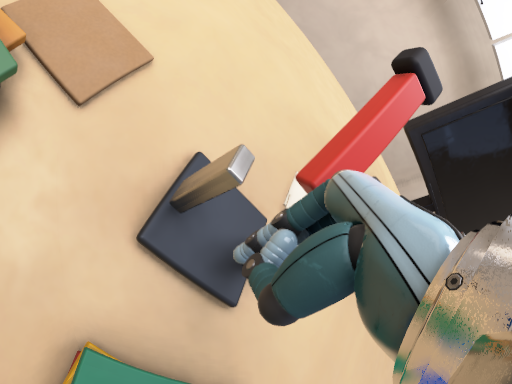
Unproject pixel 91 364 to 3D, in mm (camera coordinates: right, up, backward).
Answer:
(-112, -118, -120)

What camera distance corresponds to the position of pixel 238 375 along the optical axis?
232mm

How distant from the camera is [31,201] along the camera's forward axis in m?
0.146

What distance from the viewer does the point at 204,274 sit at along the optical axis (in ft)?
0.776

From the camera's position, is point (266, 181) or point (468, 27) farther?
point (468, 27)

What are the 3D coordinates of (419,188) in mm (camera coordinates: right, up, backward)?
(2011, 43, -2687)

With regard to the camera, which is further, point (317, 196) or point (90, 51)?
point (90, 51)

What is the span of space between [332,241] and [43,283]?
0.201m

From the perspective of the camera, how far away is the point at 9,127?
13.9 centimetres

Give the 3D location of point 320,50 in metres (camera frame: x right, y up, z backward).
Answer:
(0.640, 1.405, -2.204)

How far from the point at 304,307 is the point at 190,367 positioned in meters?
0.193

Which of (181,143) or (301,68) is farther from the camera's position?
(301,68)

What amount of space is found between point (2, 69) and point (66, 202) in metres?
0.123

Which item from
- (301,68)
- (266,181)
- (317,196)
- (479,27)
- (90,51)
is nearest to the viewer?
(317,196)

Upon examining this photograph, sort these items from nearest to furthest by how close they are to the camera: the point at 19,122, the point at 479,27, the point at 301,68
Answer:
the point at 19,122 < the point at 301,68 < the point at 479,27

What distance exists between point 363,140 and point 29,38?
1.103ft

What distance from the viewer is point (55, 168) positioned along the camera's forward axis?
0.168 m

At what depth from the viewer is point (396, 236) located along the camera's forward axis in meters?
0.062

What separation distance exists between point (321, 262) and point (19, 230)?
0.208 m

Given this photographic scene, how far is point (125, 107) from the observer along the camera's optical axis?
23.8 cm

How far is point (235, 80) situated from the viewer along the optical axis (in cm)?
40.9

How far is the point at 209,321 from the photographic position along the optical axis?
9.25 inches

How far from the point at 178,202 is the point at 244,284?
118 millimetres
